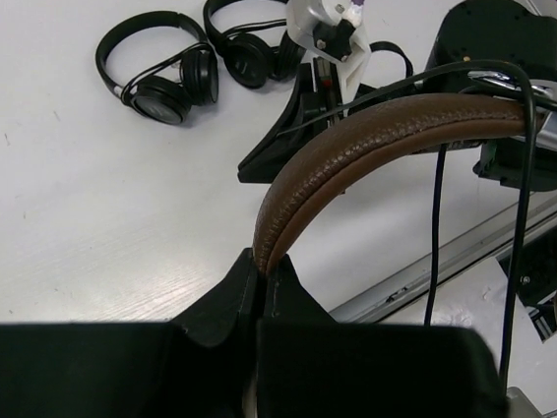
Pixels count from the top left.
- Distance (the surface at (351, 39), the surface at (63, 244)) (inches): 15.5
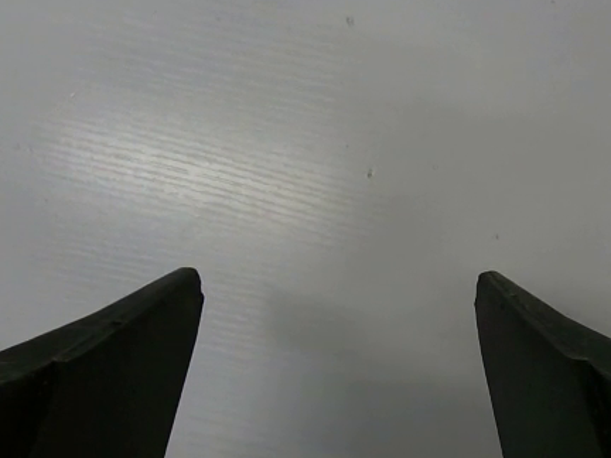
- Distance (the surface at (311, 404), the surface at (395, 390)) (inches): 1.3
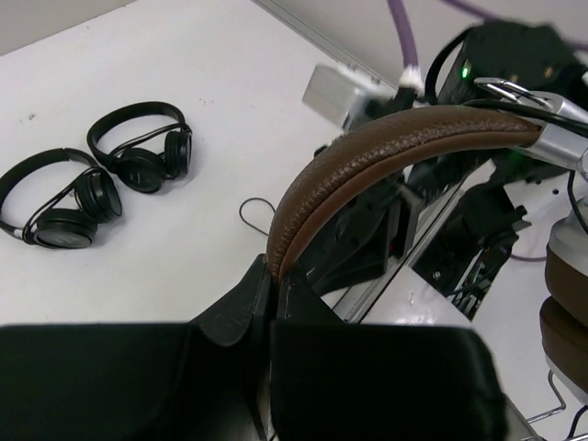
- Distance (the surface at (494, 73), the surface at (270, 143)) (inches): 18.0
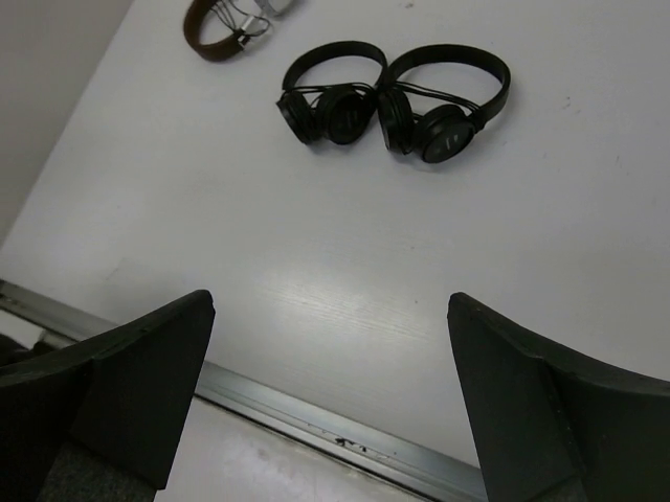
- Distance (the surface at (204, 178), the surface at (381, 168)) (inches): 10.3
